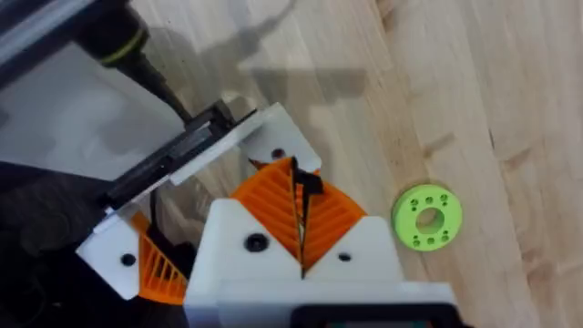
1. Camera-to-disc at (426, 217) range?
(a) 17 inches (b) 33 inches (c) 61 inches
(a)
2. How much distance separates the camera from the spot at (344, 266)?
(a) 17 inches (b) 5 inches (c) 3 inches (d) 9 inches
(b)
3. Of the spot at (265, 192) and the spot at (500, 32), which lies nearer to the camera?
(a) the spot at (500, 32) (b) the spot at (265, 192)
(b)
